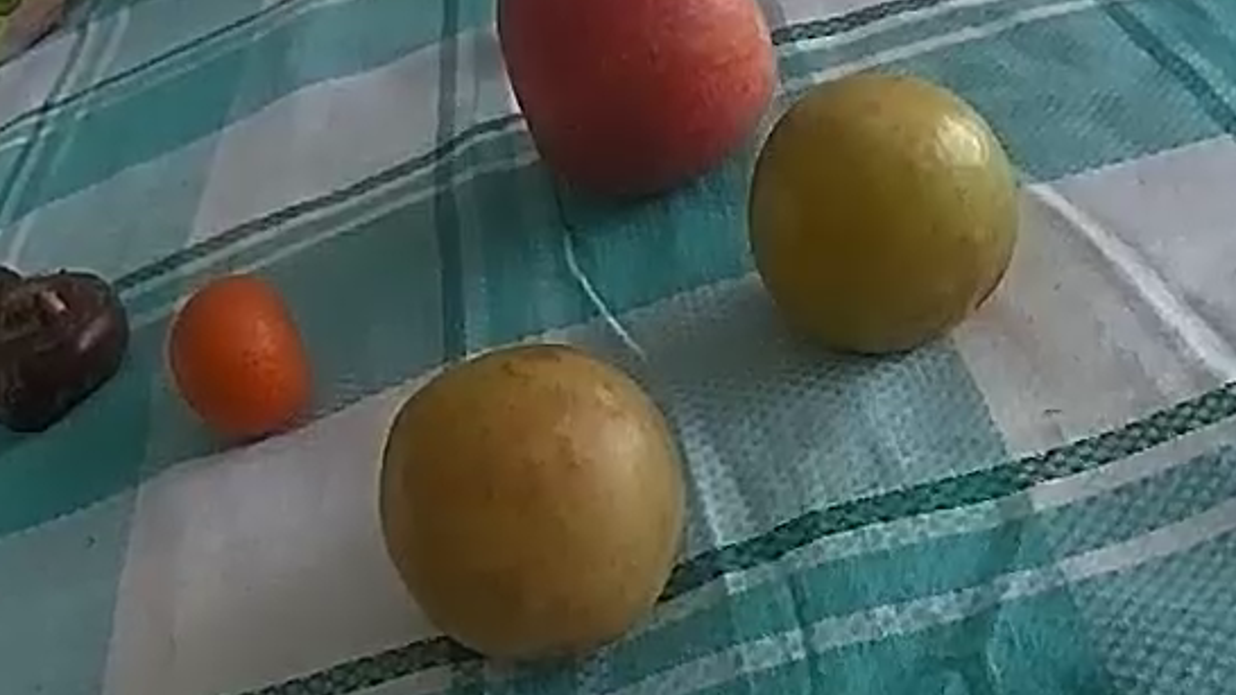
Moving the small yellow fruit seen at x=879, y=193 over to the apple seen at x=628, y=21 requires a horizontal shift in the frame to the left.
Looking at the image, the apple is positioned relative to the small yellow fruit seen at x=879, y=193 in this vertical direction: up.
